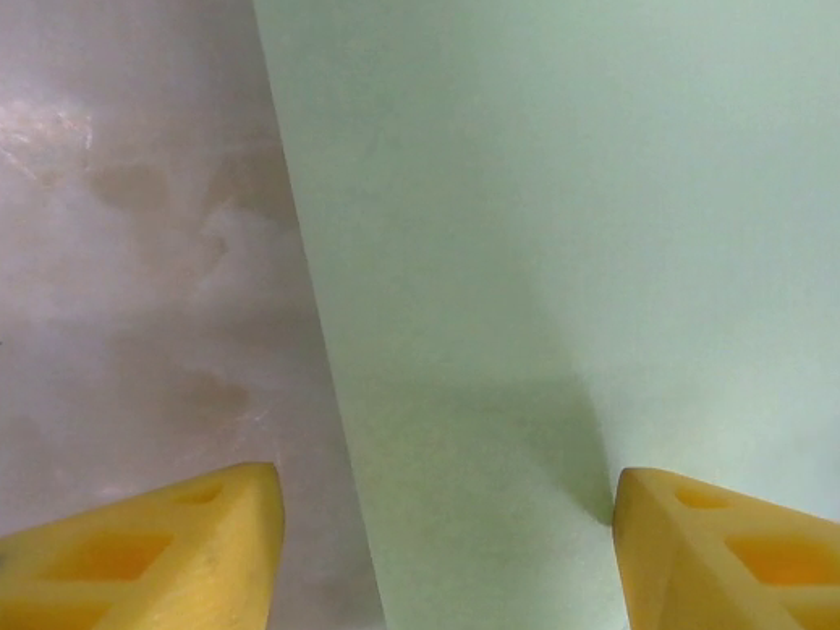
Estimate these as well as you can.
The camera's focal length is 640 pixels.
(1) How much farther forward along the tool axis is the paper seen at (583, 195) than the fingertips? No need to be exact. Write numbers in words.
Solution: Four centimetres
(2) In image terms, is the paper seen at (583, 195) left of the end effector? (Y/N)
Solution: N
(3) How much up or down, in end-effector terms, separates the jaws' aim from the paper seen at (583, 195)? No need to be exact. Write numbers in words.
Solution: Up three centimetres
